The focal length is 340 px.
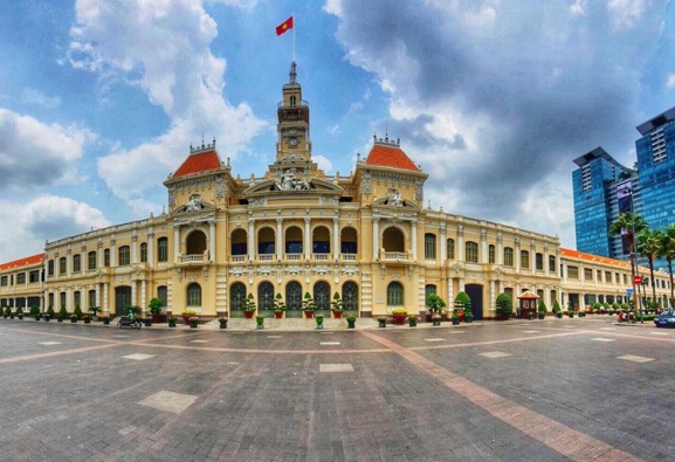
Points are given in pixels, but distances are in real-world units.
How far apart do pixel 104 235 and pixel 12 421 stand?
1654 inches

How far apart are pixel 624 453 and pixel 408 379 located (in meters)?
4.96

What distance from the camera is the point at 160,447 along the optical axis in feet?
16.6

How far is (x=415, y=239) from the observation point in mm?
36619

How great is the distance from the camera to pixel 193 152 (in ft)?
135

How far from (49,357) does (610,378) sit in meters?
19.4

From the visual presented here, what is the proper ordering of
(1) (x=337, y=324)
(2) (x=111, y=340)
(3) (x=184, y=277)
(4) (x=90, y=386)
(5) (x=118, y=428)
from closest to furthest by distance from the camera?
1. (5) (x=118, y=428)
2. (4) (x=90, y=386)
3. (2) (x=111, y=340)
4. (1) (x=337, y=324)
5. (3) (x=184, y=277)

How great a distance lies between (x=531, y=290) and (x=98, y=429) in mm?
48773

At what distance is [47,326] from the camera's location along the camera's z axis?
29.6 m

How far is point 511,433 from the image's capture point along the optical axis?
616 centimetres

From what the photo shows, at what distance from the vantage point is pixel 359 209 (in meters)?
35.6

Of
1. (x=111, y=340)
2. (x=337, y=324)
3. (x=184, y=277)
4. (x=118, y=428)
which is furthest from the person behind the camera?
(x=184, y=277)

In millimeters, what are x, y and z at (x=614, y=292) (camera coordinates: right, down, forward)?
(47870, 10915, 64801)

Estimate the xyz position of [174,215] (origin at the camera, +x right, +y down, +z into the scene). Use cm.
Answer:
(-1790, -165, 3540)

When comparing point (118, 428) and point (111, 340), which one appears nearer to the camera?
point (118, 428)

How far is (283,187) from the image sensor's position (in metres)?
35.5

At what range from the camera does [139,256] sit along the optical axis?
37822 mm

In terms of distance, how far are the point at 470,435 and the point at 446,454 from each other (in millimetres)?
982

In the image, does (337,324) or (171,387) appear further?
(337,324)

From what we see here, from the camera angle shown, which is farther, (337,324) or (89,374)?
(337,324)

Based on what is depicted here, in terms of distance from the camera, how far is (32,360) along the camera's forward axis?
1166cm

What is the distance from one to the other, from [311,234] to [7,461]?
30644 millimetres

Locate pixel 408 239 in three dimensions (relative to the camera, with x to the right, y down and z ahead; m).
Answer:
(7.20, 0.88, 36.48)
